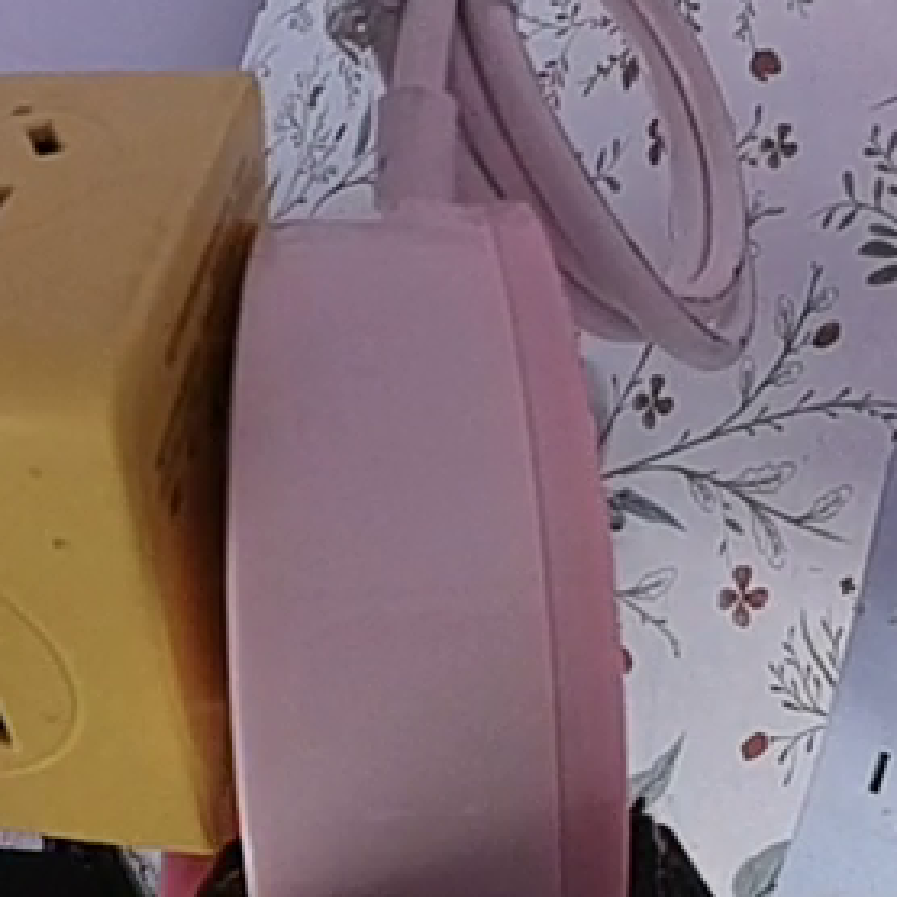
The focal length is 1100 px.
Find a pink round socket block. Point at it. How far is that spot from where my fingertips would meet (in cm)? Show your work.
Where the fingertips would meet: at (453, 881), depth ≈ 9.3 cm
Pink round socket block: at (427, 717), depth ≈ 7.4 cm
Forward = object depth - fingertip depth = 7.4 - 9.3 = -1.9 cm
Right of the fingertips ≈ -0.2 cm
Down from the fingertips ≈ -2.4 cm
Distance = sqrt(forward^2 + right^2 + down^2) = sqrt((-1.9)^2 + (-0.2)^2 + (-2.4)^2) = 3.1 cm
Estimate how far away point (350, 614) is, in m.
0.076
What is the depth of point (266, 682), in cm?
7.4
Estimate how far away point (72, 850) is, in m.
0.505
